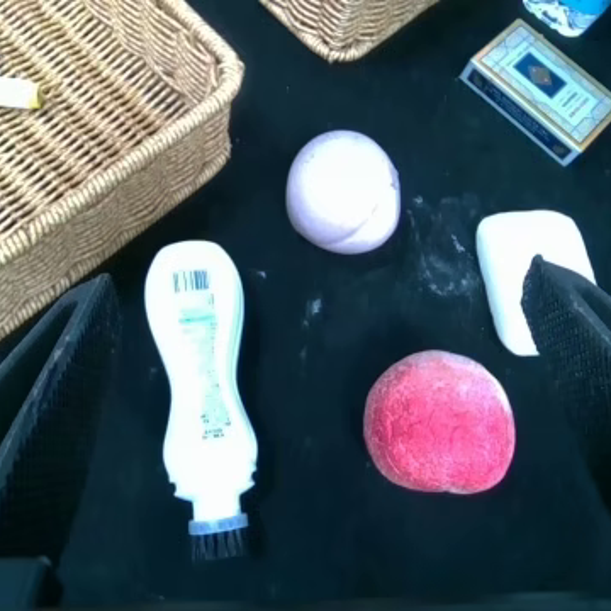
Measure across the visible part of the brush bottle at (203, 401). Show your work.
Actual span ≈ 13.6 cm
Opposite edges: (189, 241), (215, 533)
Apparent span = √((215 − 189)² + (533 − 241)²) = 293 px
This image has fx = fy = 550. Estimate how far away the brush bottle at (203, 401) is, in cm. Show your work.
Depth = focal length × actual span ÷ apparent span = 550 × 13.6 ÷ 293 = 25.5 cm
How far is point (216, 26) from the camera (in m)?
0.37
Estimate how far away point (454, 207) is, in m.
0.35
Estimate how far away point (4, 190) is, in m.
0.30
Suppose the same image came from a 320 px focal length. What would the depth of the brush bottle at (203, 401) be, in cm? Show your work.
Depth = focal length × actual span ÷ apparent span = 320 × 13.6 ÷ 293 = 14.9 cm
